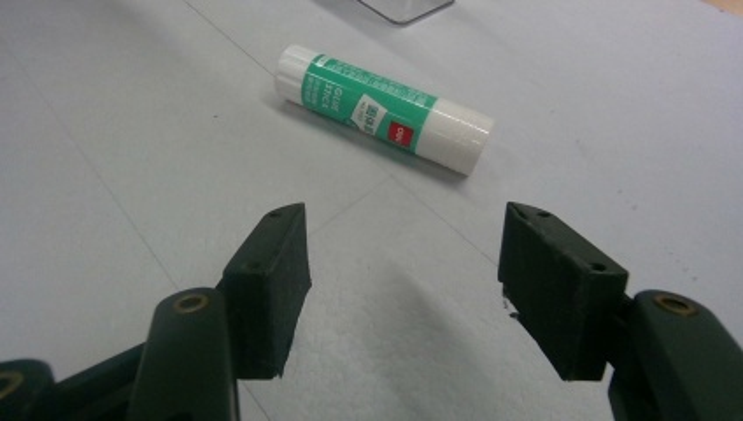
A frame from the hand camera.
How wide does the hand have to open to take the glue stick, in meters? Roughly is fine. Use a full sentence.
The glue stick is roughly 0.02m across.
length the glue stick please
(Unit: meters) Roughly is fine. Use a full sentence.
The object referred to as the glue stick is roughly 0.09m long.
What depth does the camera see the glue stick at, in meters? Roughly is fine. Use a full sentence.
The z-distance from the camera to the glue stick is 0.15m.
